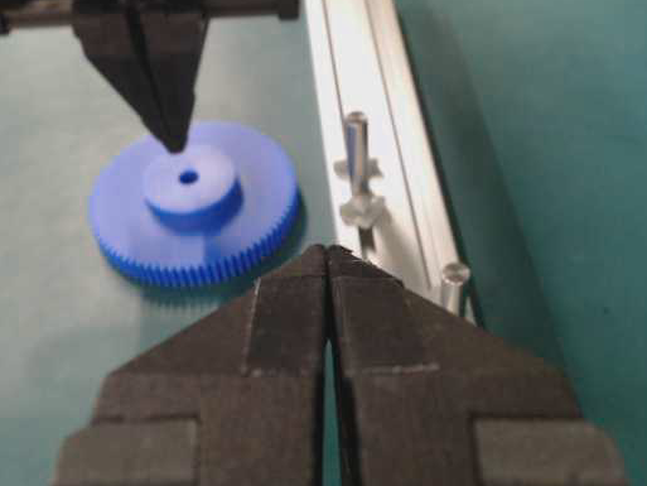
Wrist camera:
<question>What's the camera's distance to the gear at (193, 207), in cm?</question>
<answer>approximately 45.9 cm</answer>
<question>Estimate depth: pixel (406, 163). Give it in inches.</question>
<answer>approximately 18.9 in</answer>
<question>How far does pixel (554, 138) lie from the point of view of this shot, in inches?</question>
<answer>approximately 20.3 in</answer>
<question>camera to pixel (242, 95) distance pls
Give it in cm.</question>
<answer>approximately 57.1 cm</answer>
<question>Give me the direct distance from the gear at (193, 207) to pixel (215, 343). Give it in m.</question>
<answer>approximately 0.363 m</answer>
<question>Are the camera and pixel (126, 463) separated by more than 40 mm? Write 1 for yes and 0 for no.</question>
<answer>1</answer>
